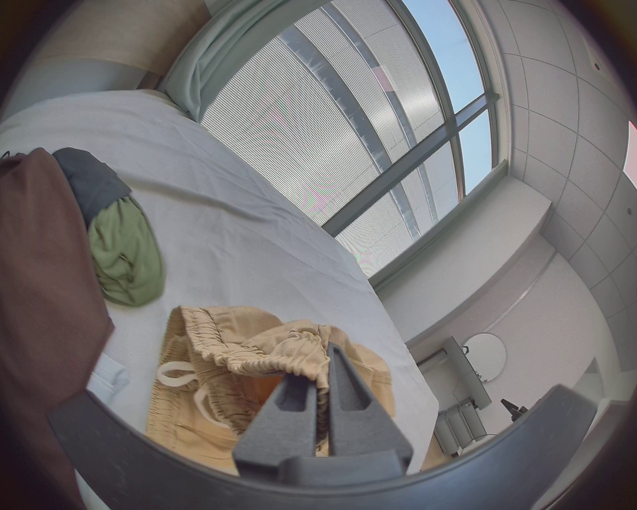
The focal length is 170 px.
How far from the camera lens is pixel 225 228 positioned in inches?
14.44

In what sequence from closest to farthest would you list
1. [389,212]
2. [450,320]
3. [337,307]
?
[337,307]
[389,212]
[450,320]

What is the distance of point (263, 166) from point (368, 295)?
1.102 m

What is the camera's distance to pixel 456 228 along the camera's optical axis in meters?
1.820

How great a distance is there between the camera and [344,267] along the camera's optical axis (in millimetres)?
1060

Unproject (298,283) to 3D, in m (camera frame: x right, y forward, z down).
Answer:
(-0.055, 0.482, 0.079)

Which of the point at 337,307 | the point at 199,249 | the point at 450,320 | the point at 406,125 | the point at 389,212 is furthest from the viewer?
the point at 450,320

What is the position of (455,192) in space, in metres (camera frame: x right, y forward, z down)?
(1.745, 1.745, -0.801)

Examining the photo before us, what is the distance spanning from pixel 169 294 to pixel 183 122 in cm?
82.2

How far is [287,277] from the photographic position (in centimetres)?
45.4

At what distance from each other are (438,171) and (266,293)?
2003 mm

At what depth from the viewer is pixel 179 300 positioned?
0.188 metres

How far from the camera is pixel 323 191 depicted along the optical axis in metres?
1.339

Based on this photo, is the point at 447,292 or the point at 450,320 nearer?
the point at 447,292

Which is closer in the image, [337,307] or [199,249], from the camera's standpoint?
[199,249]

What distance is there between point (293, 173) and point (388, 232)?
3.806 feet

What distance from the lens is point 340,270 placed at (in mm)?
943

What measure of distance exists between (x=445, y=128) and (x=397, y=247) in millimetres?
1390

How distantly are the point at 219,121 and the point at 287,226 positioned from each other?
77.6 centimetres

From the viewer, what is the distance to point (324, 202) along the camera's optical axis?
4.624ft

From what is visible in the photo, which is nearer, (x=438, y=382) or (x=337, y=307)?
(x=337, y=307)

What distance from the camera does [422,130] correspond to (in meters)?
1.197

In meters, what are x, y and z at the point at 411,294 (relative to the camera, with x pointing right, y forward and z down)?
(1.121, 1.892, 0.462)
